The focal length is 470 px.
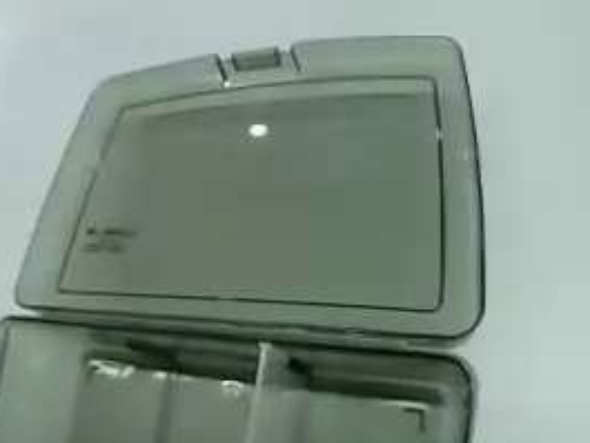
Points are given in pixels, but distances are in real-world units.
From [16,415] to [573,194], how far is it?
22.9cm

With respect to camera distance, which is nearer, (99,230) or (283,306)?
(283,306)

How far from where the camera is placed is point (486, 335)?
14.8cm

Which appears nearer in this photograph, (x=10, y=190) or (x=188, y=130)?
(x=188, y=130)

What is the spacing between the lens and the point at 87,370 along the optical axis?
177mm

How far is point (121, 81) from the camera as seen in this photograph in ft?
0.670

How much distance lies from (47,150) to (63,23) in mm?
137

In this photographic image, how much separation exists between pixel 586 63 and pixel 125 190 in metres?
0.214

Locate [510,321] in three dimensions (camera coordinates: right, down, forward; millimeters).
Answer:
(75, 30, 147)

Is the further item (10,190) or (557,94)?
(10,190)

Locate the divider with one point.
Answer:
(261,419)

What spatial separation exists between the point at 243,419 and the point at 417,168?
0.106 meters

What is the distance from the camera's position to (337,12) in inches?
9.09

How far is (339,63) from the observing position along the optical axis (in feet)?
0.586

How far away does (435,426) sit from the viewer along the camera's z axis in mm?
137

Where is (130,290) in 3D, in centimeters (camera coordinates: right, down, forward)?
(-5.7, 2.3, 15.6)

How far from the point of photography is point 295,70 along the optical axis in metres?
0.184

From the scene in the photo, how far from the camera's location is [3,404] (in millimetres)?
139

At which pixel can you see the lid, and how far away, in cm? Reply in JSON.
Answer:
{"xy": [261, 199], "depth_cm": 16.3}
